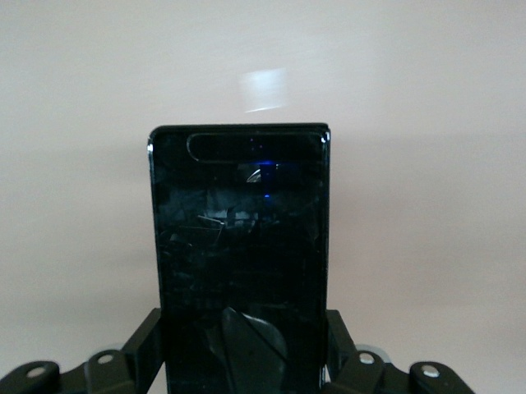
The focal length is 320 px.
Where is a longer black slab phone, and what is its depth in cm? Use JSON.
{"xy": [240, 190], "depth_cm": 12.5}
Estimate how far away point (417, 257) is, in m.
0.30
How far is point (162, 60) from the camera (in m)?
0.25
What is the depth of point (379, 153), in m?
0.28
